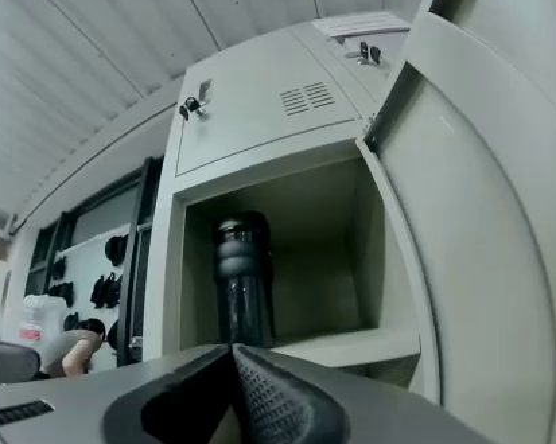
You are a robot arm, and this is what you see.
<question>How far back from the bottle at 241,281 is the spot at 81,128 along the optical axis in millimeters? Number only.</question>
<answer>1182</answer>
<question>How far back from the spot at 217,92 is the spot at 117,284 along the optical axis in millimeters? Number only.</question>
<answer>826</answer>
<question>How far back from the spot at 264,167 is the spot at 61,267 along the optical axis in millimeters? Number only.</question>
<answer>1273</answer>
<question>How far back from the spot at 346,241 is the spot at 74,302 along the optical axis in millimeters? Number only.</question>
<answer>681</answer>
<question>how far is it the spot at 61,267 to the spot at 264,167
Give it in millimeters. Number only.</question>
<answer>2885</answer>
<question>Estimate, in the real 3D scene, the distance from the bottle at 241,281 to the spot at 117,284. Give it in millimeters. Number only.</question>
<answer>1532</answer>
